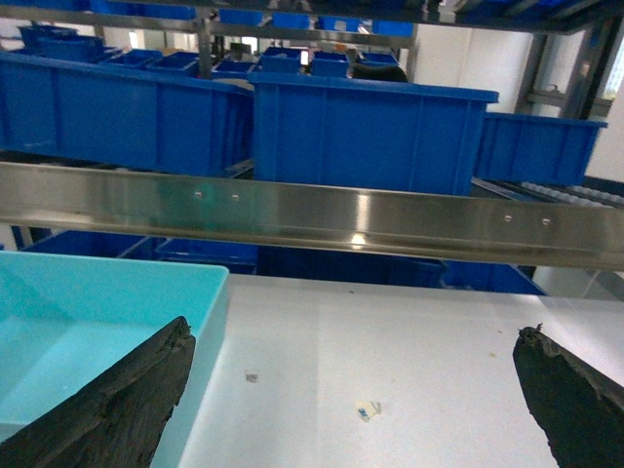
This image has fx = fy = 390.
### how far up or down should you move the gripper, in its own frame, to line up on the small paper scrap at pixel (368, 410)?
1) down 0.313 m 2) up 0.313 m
1) down 0.313 m

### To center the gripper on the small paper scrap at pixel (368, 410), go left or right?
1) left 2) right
2) right

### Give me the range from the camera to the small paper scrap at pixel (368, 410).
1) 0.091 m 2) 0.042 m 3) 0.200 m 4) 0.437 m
4) 0.437 m

